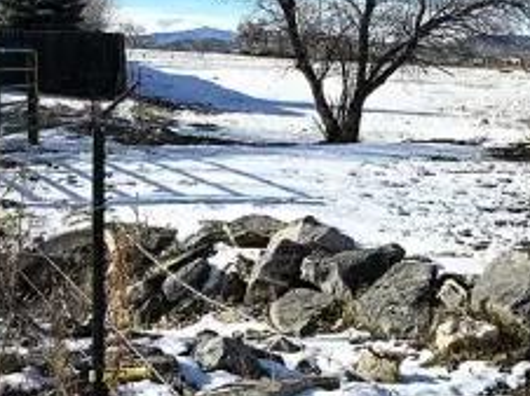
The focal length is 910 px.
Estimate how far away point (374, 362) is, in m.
5.676
